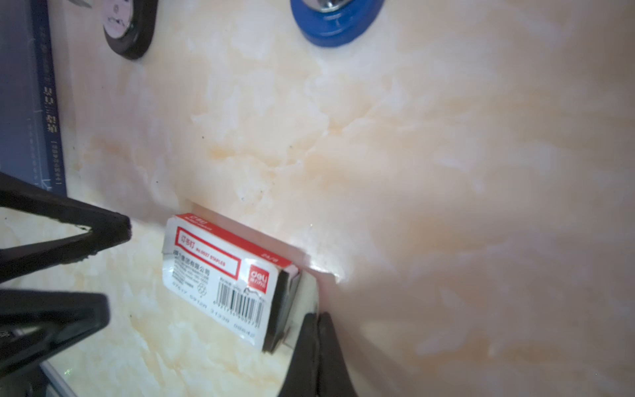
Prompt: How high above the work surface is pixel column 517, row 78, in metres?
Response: 0.000m

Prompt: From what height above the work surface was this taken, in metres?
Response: 0.089m

